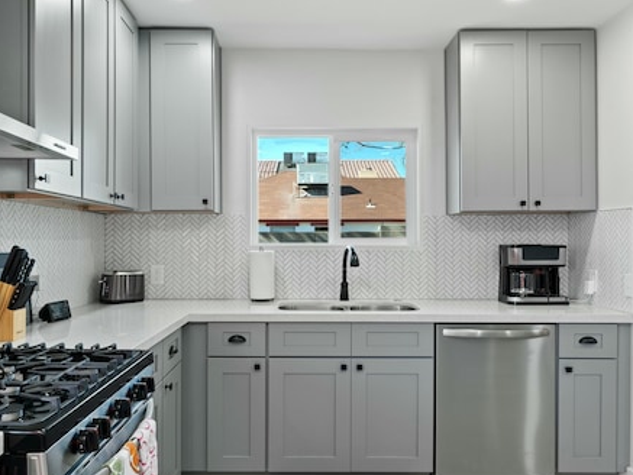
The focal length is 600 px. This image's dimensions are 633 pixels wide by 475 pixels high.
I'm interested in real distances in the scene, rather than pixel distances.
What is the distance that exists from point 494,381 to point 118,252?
7.60 ft

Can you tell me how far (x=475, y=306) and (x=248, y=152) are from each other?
164cm

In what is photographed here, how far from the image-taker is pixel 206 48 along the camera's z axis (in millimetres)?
3383

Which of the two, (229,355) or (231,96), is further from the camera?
(231,96)

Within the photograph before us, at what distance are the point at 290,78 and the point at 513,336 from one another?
201 centimetres

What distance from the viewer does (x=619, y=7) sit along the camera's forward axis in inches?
122

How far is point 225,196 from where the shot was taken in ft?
12.2

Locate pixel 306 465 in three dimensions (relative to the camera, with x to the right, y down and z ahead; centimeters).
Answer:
(-5, 116, 301)

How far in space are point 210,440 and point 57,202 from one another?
4.55ft

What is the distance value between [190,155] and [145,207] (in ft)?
1.27

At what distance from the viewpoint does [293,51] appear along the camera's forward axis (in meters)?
3.71

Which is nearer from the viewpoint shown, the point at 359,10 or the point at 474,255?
the point at 359,10

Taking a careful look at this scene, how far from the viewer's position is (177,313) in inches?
116

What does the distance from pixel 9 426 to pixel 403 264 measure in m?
2.79

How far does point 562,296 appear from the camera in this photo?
3547 mm

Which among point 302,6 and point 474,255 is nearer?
point 302,6

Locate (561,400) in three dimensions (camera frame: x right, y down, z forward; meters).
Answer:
(1.24, 0.83, 3.02)

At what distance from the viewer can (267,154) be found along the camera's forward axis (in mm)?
3811

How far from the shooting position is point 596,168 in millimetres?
3390

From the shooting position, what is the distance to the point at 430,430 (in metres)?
3.03

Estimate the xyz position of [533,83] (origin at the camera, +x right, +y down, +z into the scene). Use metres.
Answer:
(1.23, -0.87, 3.41)
